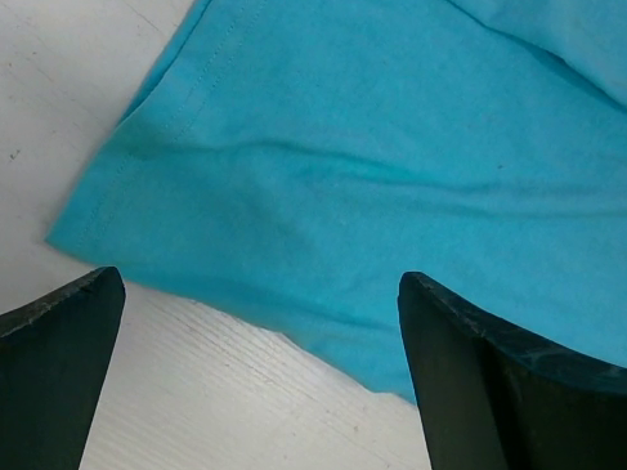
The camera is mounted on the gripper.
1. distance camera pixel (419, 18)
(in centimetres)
21.3 centimetres
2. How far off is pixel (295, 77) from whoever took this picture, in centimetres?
20.4 centimetres
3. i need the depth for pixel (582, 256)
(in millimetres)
260 millimetres
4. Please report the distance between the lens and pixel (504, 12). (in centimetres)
22.0 centimetres
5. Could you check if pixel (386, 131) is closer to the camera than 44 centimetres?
Yep
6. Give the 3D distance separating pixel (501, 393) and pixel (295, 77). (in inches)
6.1 inches
